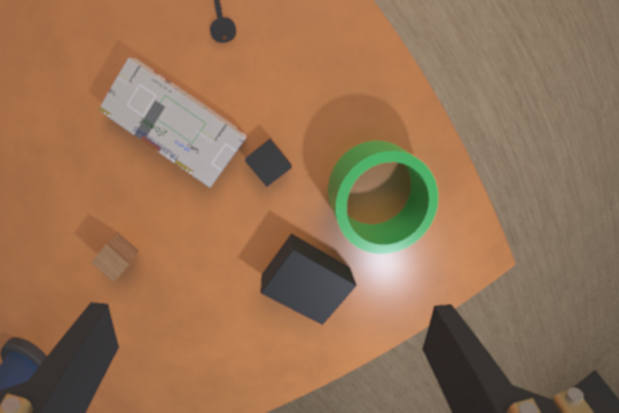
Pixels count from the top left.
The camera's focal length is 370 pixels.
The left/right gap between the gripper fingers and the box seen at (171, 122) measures 8.8 cm left.
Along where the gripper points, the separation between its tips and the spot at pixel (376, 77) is 25.3 cm.
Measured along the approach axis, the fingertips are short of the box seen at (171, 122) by 23.4 cm.
